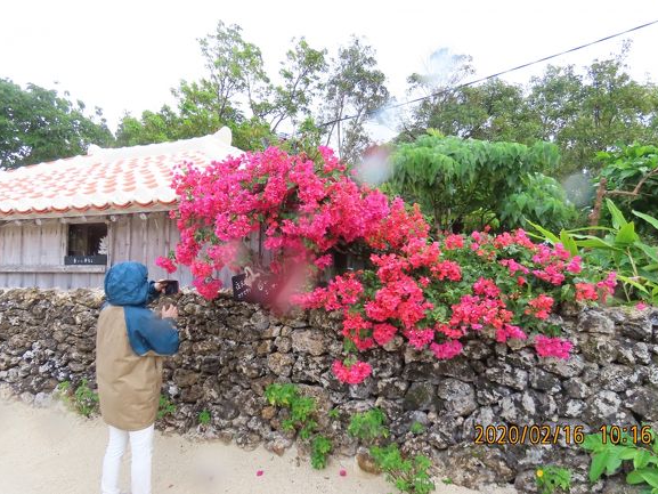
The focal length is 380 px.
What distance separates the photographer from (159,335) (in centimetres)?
259

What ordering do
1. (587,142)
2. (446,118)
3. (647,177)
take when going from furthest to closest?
(446,118) > (587,142) > (647,177)

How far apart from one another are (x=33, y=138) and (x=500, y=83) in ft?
75.9

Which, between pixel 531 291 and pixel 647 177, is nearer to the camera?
pixel 531 291

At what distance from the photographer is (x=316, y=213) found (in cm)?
286

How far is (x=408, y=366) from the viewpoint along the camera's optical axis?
319cm

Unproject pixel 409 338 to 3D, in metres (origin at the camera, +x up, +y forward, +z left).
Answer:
(-0.70, 2.88, -0.62)

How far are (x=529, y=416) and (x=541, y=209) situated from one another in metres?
3.13

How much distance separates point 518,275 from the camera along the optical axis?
9.78ft

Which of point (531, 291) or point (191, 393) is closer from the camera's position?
point (531, 291)

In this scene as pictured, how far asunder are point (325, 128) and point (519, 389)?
16637 millimetres

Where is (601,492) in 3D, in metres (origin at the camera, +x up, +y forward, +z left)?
(-1.78, 2.73, -1.98)

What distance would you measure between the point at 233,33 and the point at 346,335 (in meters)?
17.4

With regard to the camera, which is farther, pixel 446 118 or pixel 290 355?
pixel 446 118

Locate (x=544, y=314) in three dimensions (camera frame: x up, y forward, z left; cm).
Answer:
(-49, 273, -157)

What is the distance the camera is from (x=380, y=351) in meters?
3.25

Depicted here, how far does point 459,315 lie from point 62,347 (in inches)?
186

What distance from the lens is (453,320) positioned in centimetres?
278

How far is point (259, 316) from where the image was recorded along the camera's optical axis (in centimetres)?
371

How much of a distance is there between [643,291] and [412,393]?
2123 mm

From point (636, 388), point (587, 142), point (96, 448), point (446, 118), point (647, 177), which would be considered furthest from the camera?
point (446, 118)

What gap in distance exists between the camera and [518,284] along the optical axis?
2.97 m

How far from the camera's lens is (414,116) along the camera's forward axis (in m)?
17.2
